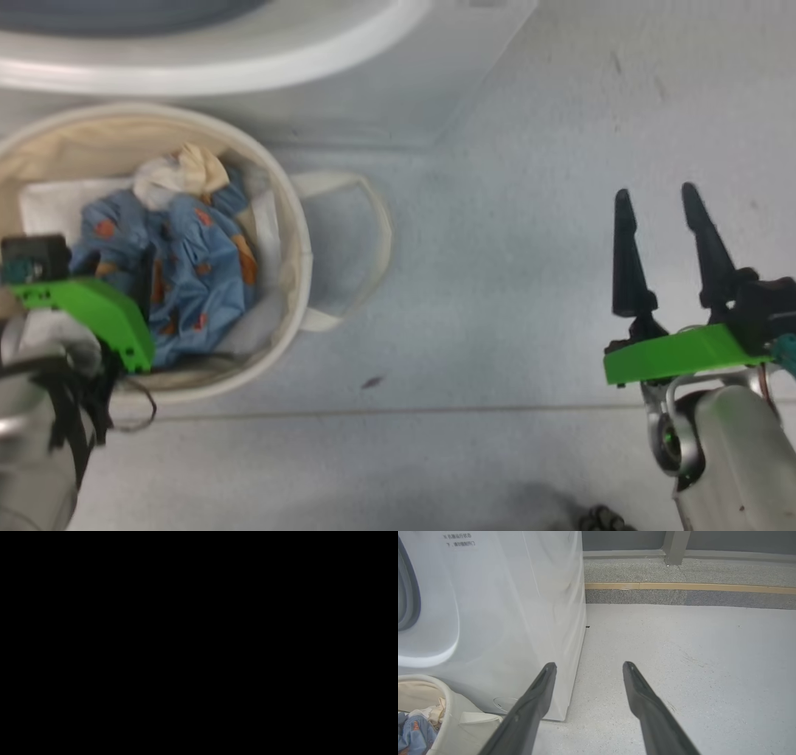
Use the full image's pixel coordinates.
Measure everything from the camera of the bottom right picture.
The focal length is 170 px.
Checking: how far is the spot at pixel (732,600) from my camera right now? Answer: approximately 32.8 inches
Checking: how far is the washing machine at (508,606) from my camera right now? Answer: approximately 7.4 inches
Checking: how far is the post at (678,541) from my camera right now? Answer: approximately 34.3 inches
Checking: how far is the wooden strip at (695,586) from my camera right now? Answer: approximately 31.8 inches
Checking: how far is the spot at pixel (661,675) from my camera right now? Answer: approximately 22.5 inches
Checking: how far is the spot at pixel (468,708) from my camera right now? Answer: approximately 12.6 inches
